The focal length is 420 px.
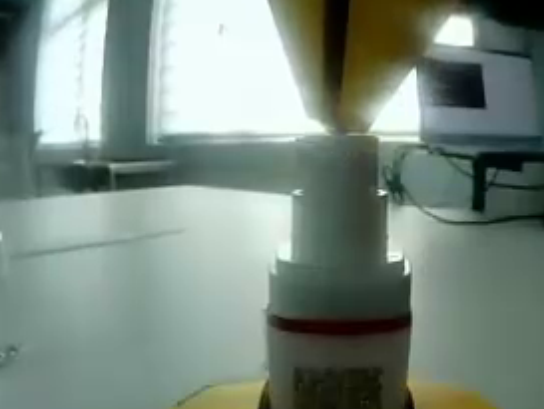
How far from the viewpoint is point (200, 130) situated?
85.20 inches

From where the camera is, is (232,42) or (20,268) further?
(232,42)

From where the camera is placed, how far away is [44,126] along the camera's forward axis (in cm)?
357.5

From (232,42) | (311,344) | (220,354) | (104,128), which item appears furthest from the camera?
(104,128)

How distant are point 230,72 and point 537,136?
146.6 cm

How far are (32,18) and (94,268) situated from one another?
470.8 cm

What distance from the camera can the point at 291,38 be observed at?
0.074 m

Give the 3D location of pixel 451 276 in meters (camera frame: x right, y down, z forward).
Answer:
(0.154, 0.063, 0.338)

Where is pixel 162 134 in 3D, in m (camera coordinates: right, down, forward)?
(-0.641, -0.401, 2.378)

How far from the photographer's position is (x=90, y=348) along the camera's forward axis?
218mm

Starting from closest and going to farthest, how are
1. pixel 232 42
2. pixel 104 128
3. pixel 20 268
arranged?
pixel 20 268, pixel 232 42, pixel 104 128

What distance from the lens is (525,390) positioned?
6.02 inches

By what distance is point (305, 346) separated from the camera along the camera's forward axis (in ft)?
0.244

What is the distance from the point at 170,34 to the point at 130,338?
2408 mm

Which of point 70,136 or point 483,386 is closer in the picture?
point 483,386

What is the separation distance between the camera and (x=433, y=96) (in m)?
0.920

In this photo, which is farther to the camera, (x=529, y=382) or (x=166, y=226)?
(x=166, y=226)

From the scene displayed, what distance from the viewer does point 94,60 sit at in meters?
2.943

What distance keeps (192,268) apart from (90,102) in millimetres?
3023

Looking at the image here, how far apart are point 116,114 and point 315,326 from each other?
2.883 meters

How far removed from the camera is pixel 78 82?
10.234ft

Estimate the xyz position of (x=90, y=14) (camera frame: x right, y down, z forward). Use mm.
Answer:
(-1542, -1545, 3030)

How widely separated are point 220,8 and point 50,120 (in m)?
2.299
